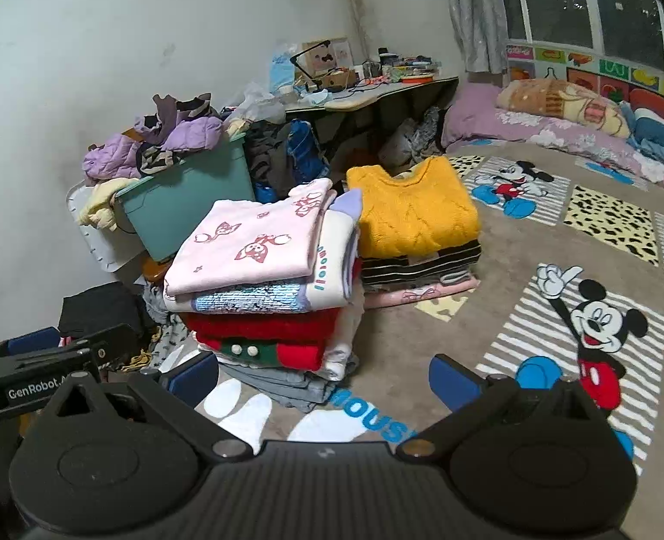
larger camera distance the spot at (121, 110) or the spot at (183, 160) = the spot at (121, 110)
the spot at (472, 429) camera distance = 2.4 inches
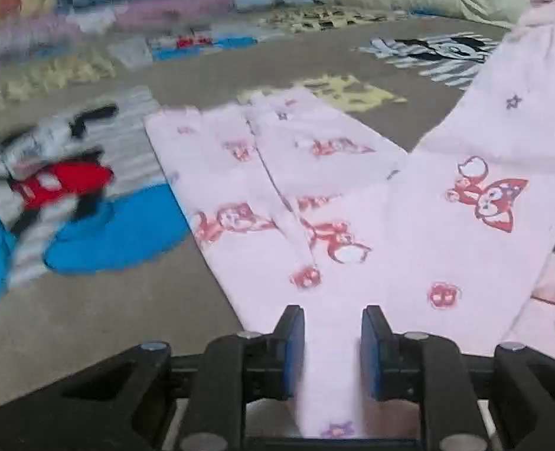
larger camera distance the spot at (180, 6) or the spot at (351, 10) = the spot at (180, 6)
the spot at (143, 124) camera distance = 15.9 inches
